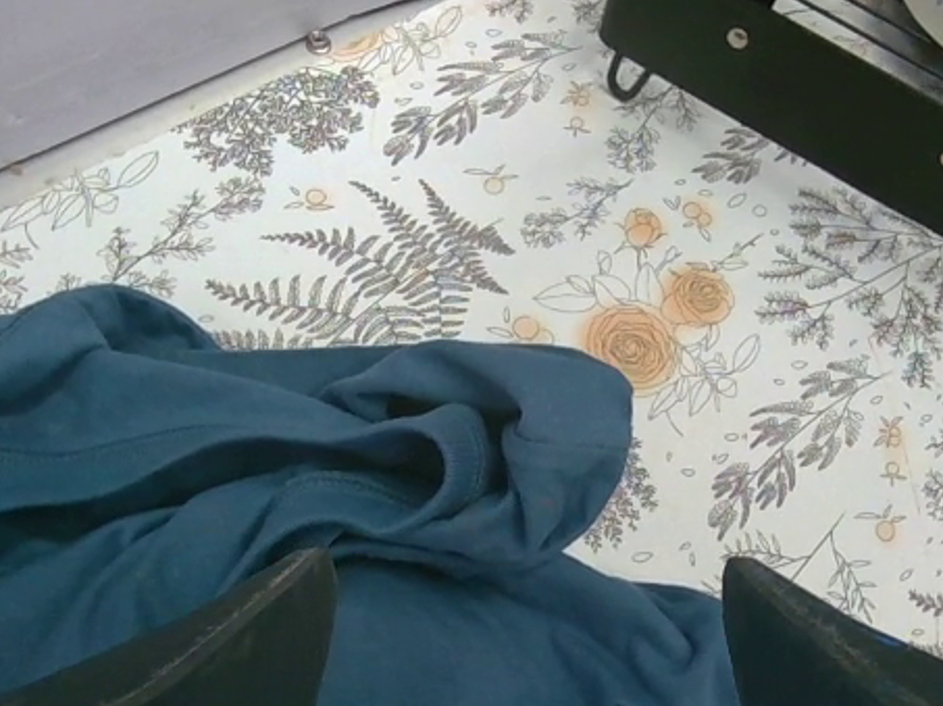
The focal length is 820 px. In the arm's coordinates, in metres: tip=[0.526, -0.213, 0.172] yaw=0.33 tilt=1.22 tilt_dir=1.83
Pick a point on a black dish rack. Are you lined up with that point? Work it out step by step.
Black dish rack: pixel (904, 128)
Where the gripper would land, going straight down: (471, 640)
Offset right in the image ≈ 0.158 m
Offset up in the image ≈ 0.194 m
Image right, in the arm's axes = (cos(yaw), sin(yaw)) = (cos(0.33), sin(0.33)) = (0.946, 0.324)
Image up, in the arm's axes = (-sin(yaw), cos(yaw)) = (-0.324, 0.946)
Move = offset right × image right + offset up × image up = 0.158 × (0.946, 0.324) + 0.194 × (-0.324, 0.946) = (0.087, 0.235) m
Target = tip + move = (0.526, -0.213) + (0.087, 0.235) = (0.613, 0.022) m
Length of the move = √(0.087² + 0.235²) = 0.251 m
Lined up (within 0.02 m)? 0.251 ≥ 0.02, so no
